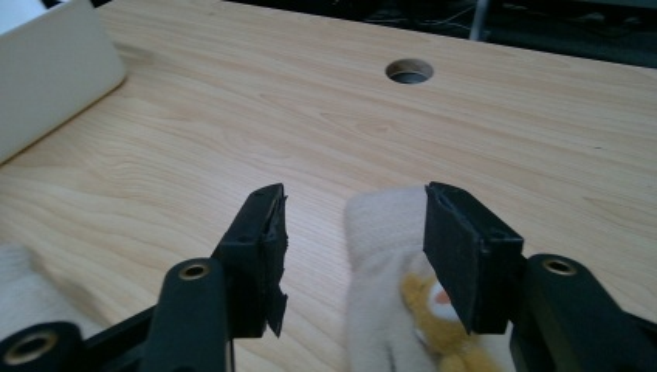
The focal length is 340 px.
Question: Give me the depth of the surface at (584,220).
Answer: 22.3 centimeters.

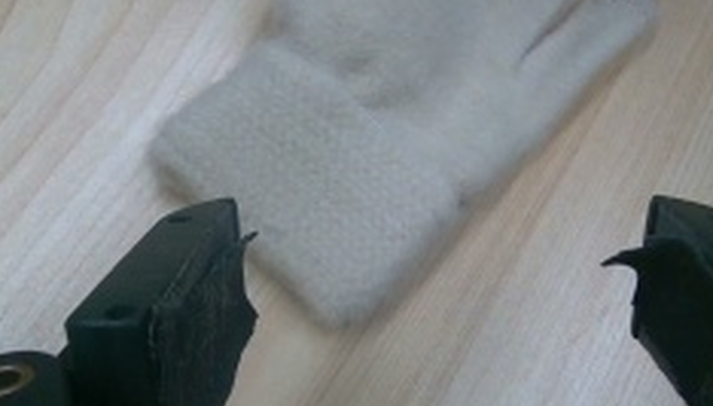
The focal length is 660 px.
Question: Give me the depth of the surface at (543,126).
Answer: 20.9 centimeters.

